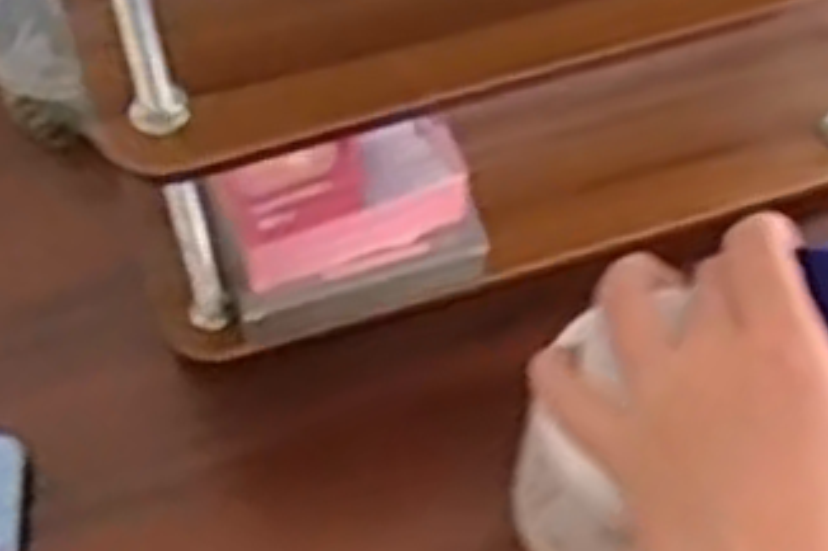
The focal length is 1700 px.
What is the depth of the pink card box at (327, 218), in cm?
59.7
